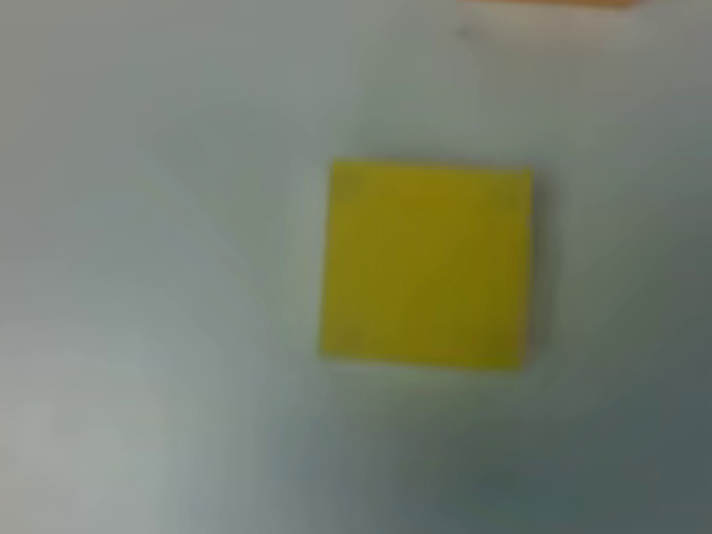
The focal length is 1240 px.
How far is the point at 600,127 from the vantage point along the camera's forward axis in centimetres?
28.9

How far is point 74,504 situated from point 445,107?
0.401 feet

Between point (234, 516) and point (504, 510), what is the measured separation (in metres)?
0.061

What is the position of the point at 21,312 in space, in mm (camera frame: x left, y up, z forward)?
(74, -10, 281)

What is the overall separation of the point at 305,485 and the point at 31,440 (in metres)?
0.061

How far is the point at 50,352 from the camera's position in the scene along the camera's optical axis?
0.919 feet

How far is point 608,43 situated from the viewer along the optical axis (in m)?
0.291

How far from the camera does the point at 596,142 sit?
0.288 meters

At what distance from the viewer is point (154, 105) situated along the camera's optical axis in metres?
0.286

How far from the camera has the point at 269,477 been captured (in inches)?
10.96

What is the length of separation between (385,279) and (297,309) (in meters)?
0.043

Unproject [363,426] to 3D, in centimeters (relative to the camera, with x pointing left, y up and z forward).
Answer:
(-0.2, -3.6, 28.0)

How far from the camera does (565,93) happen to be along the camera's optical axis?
28.9 centimetres

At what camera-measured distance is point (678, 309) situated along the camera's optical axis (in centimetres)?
28.5

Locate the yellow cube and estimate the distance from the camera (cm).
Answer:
[424, 264], 24.5 cm
